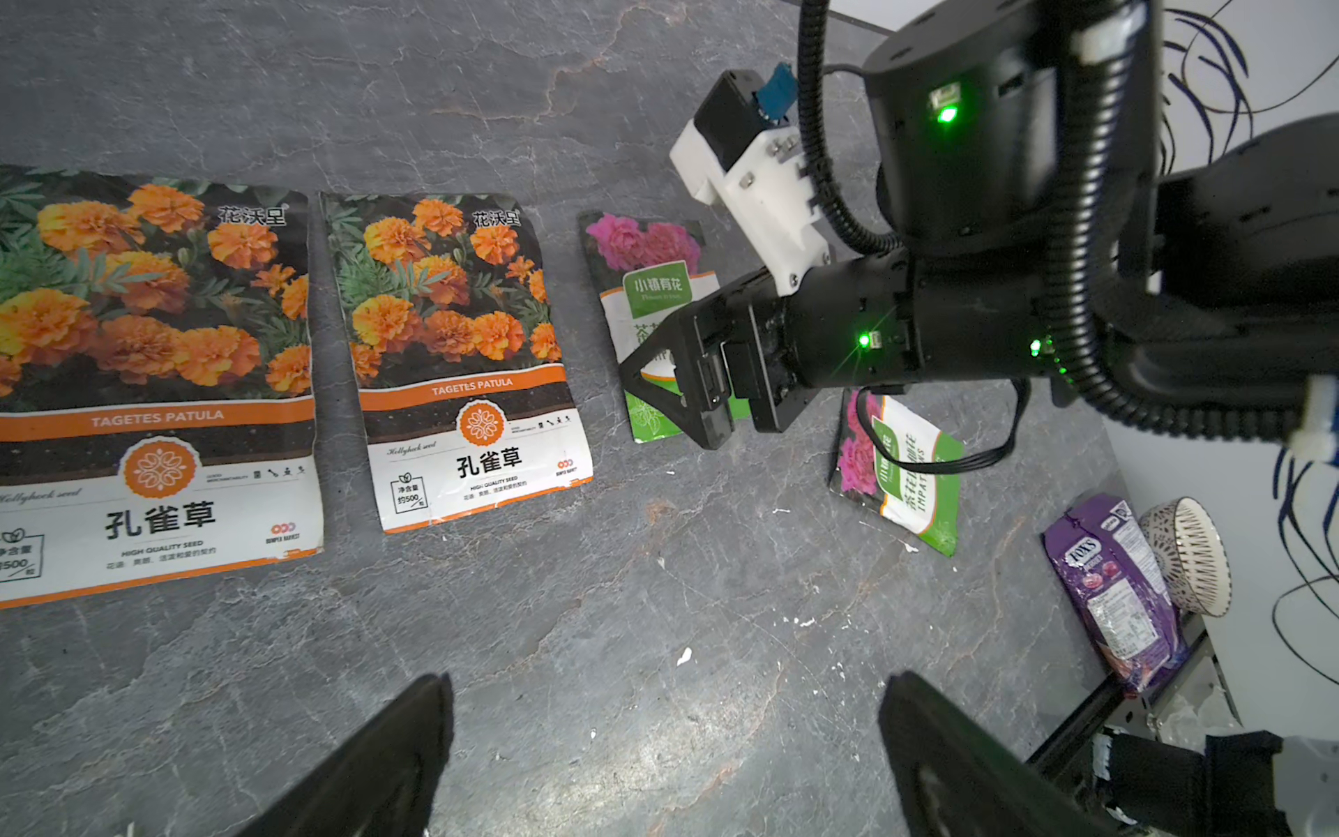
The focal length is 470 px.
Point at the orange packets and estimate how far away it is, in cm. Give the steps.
Location: (464, 347)
Opposite edges: (432, 195), (488, 508)
Size in the image = √((488 - 432)² + (508 - 195)²) = 318 px
Physical size ≈ 17.3 cm
Distance = focal length × physical size / size in the image = 470 × 17.3 / 318 = 25.6 cm
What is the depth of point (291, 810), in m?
0.061
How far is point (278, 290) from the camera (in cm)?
23.1
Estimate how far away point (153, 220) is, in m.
0.216
